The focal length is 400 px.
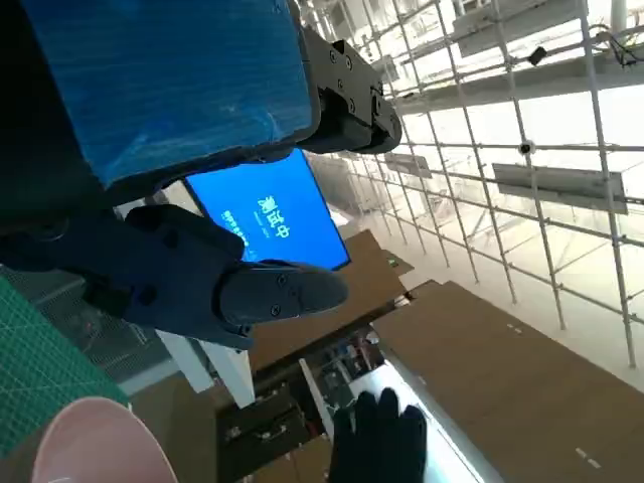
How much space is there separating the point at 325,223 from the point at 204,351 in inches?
21.17

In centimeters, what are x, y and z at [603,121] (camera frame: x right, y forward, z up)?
(183.2, 253.3, 79.7)

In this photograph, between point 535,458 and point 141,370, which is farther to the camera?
point 535,458

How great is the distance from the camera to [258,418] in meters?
3.119

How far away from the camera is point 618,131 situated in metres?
2.481

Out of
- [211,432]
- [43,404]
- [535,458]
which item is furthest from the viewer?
[211,432]

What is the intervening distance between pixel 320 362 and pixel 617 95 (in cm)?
307.8

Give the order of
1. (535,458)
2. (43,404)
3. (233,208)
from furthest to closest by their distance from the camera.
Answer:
(535,458)
(233,208)
(43,404)

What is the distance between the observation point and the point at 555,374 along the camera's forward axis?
2.564 meters

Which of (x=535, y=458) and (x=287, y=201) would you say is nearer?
(x=287, y=201)

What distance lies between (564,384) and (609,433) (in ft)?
1.171

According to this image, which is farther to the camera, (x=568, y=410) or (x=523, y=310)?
(x=523, y=310)

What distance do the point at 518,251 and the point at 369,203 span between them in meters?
2.424

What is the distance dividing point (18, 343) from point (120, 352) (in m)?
1.075

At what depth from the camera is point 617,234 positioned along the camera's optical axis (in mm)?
2809

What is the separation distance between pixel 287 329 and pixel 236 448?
4.225 feet

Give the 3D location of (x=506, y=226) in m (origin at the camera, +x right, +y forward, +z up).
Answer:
(1.799, 3.803, 0.167)

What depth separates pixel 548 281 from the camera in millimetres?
3477

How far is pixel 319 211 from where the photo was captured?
1.252 m

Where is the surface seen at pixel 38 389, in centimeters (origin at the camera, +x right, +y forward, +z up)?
(-29.4, 40.7, -15.2)

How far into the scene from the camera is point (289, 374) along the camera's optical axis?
3.629 meters

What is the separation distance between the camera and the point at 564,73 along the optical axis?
2500 mm

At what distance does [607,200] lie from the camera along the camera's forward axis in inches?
108.35
